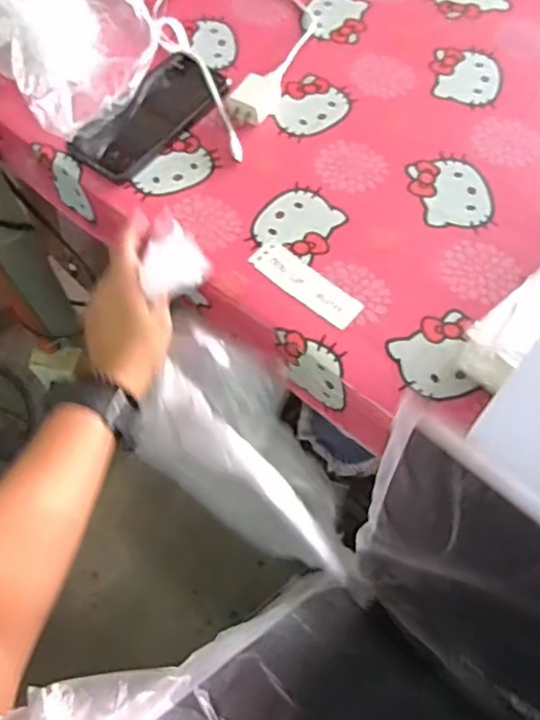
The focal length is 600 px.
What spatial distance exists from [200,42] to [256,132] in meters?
0.15

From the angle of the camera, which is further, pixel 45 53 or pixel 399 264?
pixel 45 53

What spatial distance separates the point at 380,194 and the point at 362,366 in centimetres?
18.0

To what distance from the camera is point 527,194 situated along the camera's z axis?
1.831 ft

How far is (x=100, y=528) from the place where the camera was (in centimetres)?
122.7

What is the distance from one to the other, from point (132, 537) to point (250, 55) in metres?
0.96

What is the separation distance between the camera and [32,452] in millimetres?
403

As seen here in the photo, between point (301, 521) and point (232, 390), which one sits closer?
point (301, 521)

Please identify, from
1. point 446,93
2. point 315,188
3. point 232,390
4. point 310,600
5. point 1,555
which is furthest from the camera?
point 446,93

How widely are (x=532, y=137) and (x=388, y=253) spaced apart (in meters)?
0.20

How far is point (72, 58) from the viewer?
64.2 centimetres

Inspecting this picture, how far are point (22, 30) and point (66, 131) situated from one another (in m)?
0.12

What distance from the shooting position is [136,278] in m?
0.48

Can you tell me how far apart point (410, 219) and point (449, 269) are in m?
0.06

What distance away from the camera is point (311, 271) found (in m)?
0.52

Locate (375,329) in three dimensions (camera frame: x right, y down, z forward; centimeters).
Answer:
(8.7, -2.3, 49.4)

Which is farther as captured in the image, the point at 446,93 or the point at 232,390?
the point at 446,93

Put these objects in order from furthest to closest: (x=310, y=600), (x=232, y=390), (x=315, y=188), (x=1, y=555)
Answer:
(x=315, y=188)
(x=232, y=390)
(x=310, y=600)
(x=1, y=555)

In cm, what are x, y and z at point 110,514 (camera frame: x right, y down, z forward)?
(-33.9, 33.2, 124.1)

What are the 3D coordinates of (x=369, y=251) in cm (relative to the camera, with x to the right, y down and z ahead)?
(8.8, -9.2, 53.3)

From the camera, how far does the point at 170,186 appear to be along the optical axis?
0.58 meters

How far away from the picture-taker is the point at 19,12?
0.60 metres

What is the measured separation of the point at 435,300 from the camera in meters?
0.51
